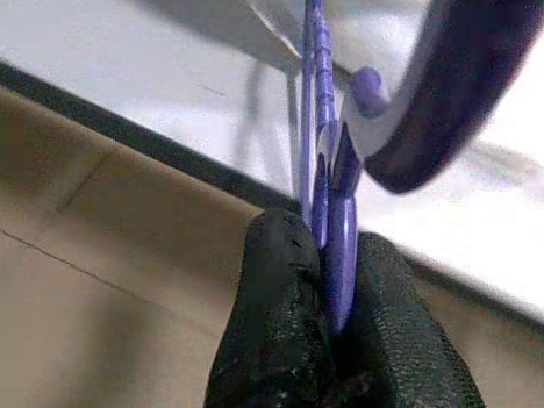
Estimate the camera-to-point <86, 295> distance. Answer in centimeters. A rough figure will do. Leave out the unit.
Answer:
86
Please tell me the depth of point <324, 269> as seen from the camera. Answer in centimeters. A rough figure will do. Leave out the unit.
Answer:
7
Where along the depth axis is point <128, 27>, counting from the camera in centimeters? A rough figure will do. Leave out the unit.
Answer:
24
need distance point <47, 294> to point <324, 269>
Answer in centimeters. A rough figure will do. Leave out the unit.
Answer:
89
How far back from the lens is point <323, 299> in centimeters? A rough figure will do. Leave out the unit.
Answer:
7
